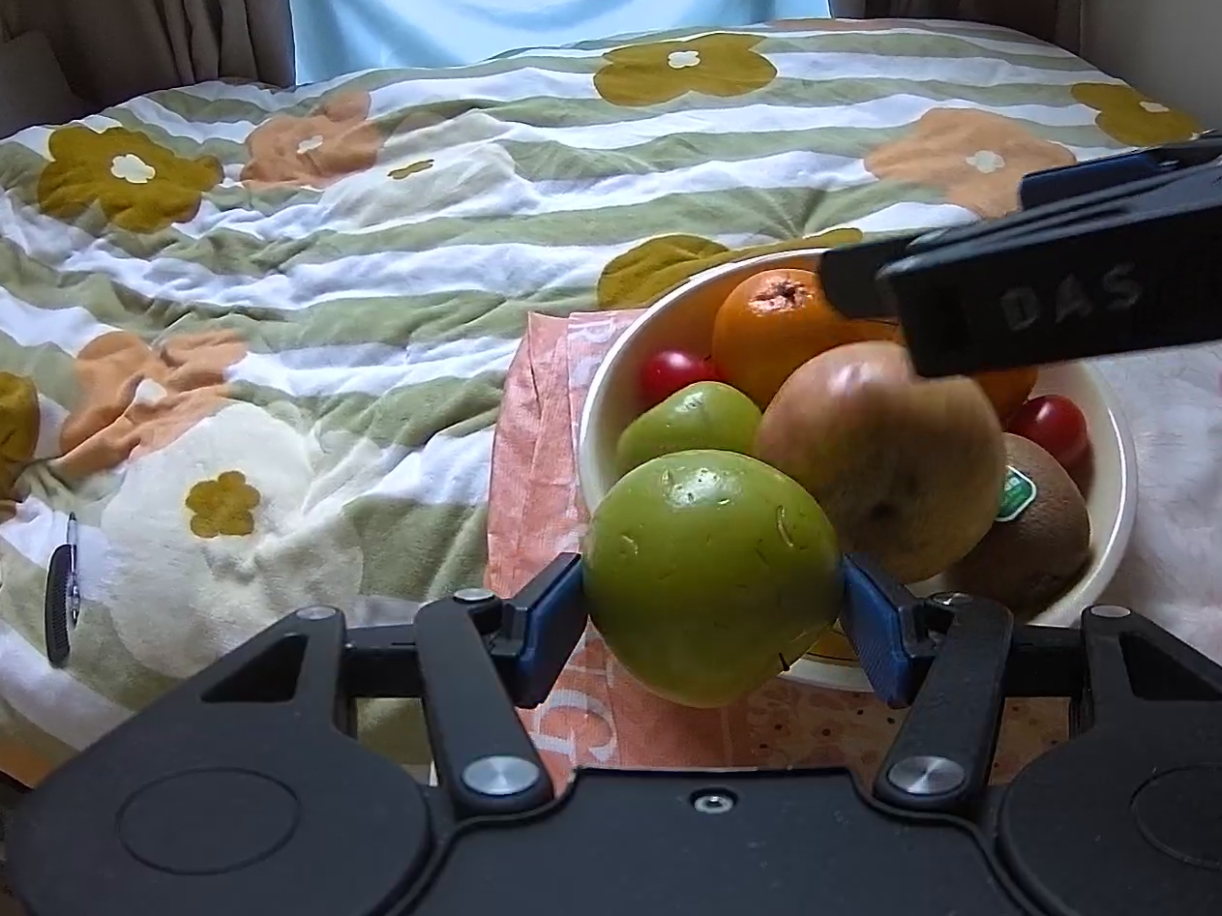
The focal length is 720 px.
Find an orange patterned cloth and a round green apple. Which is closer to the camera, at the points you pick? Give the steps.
Orange patterned cloth: pixel (536, 468), depth: about 26.6 cm
Round green apple: pixel (710, 579), depth: about 12.2 cm
Comparison: 12.2 < 26.6
Closer: round green apple
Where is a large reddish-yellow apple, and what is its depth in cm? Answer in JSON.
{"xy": [875, 458], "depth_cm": 16.4}
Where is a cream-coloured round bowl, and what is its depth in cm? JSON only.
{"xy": [1121, 497], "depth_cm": 21.5}
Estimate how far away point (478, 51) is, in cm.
131.7
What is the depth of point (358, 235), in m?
0.763
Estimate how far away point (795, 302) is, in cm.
26.3
